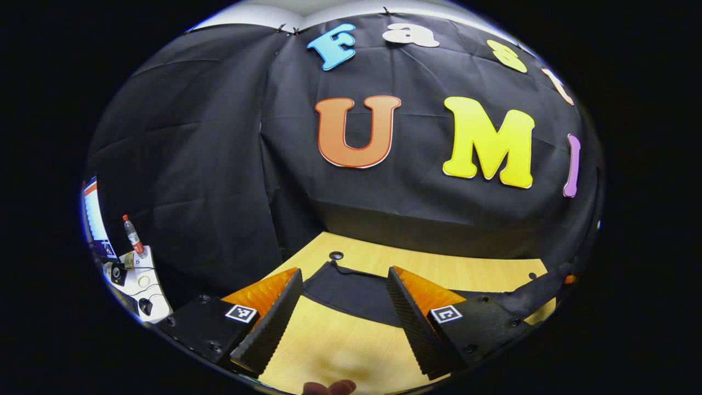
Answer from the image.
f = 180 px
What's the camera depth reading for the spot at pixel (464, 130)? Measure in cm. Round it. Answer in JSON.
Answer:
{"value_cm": 40}
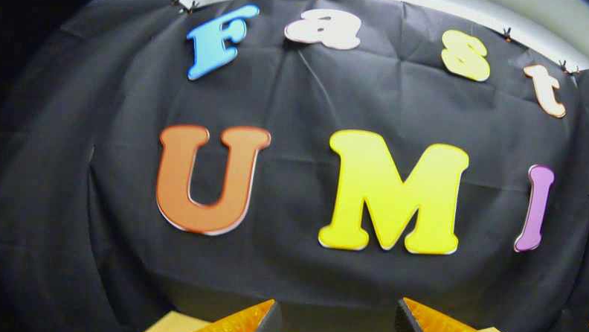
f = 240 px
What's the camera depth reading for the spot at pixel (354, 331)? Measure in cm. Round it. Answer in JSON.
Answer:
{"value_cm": 49}
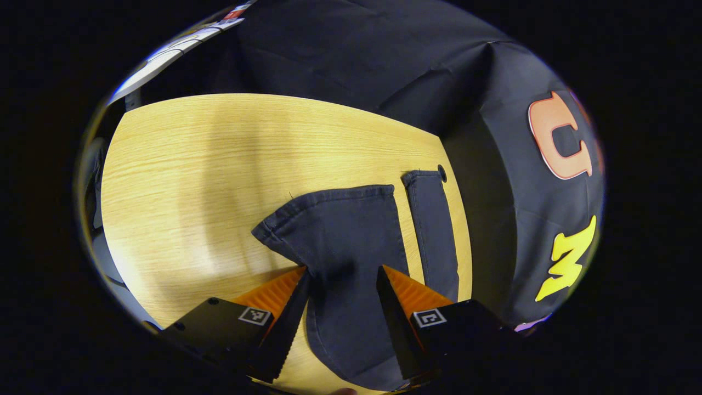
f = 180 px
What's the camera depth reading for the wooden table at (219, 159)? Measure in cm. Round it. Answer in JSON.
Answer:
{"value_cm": 11}
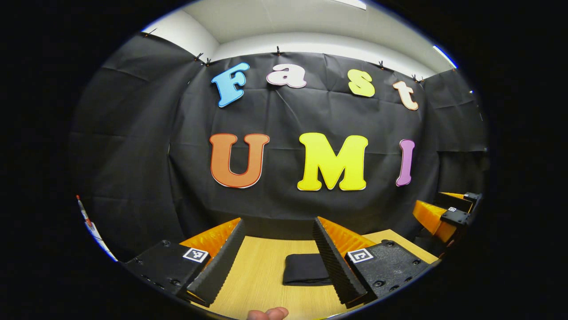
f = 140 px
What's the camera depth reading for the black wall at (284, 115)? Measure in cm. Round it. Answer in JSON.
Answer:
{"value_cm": 67}
